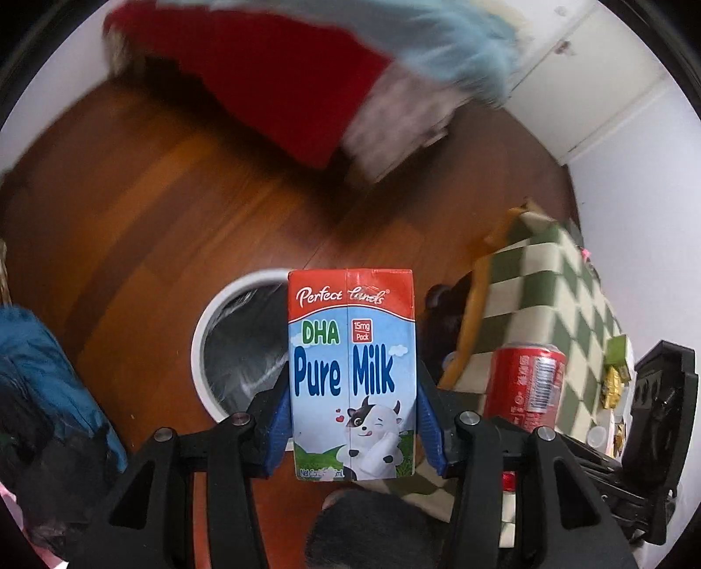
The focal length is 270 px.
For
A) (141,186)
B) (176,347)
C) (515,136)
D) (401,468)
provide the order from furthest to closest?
1. (515,136)
2. (141,186)
3. (176,347)
4. (401,468)

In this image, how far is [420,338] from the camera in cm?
72.8

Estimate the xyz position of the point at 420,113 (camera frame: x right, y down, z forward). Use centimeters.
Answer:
(13.4, -36.9, 43.8)

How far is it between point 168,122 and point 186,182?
14.02 inches

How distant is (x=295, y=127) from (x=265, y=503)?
37.16 inches

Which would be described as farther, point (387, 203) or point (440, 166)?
point (440, 166)

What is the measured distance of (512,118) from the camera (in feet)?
5.422

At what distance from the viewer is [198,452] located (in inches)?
2.40

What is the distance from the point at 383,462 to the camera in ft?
0.291

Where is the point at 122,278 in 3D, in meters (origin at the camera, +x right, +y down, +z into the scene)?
(-0.603, -0.050, 0.507)

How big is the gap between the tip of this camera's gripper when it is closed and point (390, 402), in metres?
0.041

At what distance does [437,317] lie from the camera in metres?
0.758

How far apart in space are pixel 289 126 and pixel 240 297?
0.508 meters

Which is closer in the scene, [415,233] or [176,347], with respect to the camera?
[176,347]

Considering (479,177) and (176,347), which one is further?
(479,177)

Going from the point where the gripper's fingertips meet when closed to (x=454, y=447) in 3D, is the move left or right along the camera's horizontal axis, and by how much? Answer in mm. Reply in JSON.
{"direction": "right", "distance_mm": 30}

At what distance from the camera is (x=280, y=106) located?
0.552 metres

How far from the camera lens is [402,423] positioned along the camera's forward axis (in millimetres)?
91

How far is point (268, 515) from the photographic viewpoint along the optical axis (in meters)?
0.469

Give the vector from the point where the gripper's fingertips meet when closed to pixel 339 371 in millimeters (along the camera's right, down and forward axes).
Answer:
(-5, -8, -37)

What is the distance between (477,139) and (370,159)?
3.553 ft

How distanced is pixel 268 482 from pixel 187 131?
1.094m

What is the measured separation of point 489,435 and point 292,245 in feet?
2.221

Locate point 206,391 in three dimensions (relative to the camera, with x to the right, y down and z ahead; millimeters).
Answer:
(-190, 122, 295)

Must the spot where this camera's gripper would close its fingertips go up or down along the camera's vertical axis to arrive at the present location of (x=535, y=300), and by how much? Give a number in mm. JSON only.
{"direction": "up", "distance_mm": 30}

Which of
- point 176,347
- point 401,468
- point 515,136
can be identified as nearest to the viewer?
point 401,468

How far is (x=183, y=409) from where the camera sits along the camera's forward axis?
0.488m
